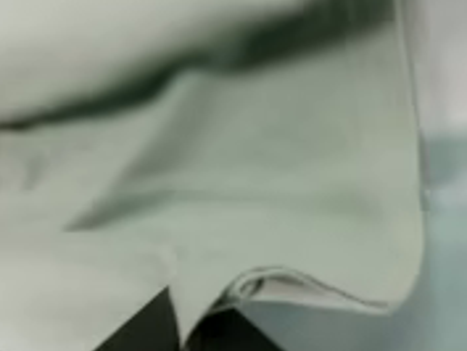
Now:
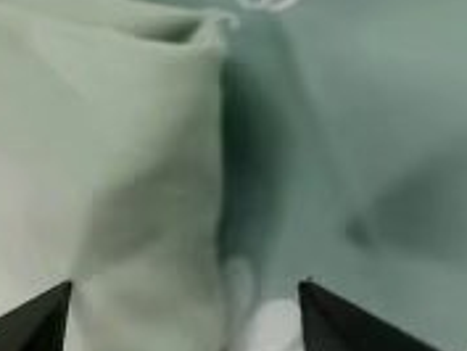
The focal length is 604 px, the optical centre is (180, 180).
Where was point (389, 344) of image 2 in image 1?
on the gripper
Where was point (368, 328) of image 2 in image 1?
on the gripper
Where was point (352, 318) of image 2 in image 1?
on the gripper
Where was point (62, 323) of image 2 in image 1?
on the gripper
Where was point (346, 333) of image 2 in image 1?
on the gripper
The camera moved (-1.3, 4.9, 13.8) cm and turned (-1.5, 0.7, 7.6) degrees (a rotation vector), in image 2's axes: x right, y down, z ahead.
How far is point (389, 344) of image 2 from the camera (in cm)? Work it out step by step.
In image 1: it moves with the camera, so can't triangulate
Estimated depth ≈ 14.4 cm
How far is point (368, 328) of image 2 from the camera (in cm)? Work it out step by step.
In image 1: it moves with the camera, so can't triangulate
Estimated depth ≈ 15.5 cm
